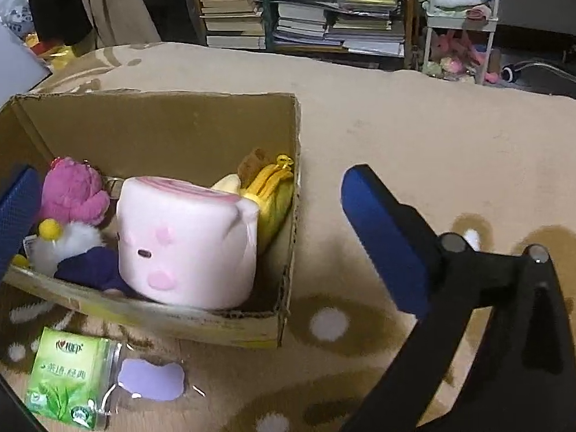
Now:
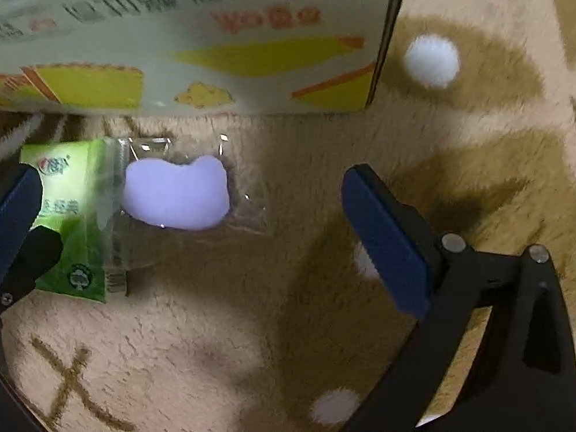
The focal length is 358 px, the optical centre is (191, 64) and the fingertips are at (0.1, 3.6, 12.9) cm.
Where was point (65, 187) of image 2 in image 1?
[77, 362]
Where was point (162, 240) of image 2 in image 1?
[140, 402]
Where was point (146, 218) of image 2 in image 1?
[132, 390]
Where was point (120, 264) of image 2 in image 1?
[109, 411]
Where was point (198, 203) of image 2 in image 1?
[165, 388]
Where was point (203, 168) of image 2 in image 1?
[170, 370]
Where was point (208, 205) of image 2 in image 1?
[171, 390]
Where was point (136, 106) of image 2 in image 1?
[133, 326]
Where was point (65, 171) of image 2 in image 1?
[78, 353]
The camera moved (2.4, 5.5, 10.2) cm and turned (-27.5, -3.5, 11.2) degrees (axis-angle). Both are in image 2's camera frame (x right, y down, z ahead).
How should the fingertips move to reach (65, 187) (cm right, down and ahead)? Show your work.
In image 1: (77, 362)
Lens distortion: noticeable, but triangulation still works here
With the camera's turn undone = (77, 362) rotated by (27.5, 3.5, -11.2) degrees = (155, 151)
Parallax in x = 155 - 65 = 90 px
Pixels from centre = 155 - 191 = -36 px
Depth = (focal length * move right - pixels from centre * move ahead) / parallax = (358 * 2.4 - (-36) * 10.2) / 90 = (859.2 - (-367.2)) / 90 = 1226.4 / 90 = 13.6 cm
Right of the camera: about -5.3 cm
Down from the camera: about 5.2 cm
Offset = (right, down, depth) - fingertips = (-5.3, 5.2, 13.6) - (0.1, 3.6, 12.9) = (-5.4, 1.6, 0.7) cm
Is that point where the fingertips would close? no
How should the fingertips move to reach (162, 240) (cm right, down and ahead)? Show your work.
In image 1: (140, 402)
Lens distortion: too large to triangulate
Depth: about 13.7 cm
Right of the camera: about -1.2 cm
Down from the camera: about 7.4 cm
Offset = (right, down, depth) - fingertips = (-1.2, 7.4, 13.7) - (0.1, 3.6, 12.9) = (-1.3, 3.8, 0.8) cm
Is that point where the fingertips would close? no
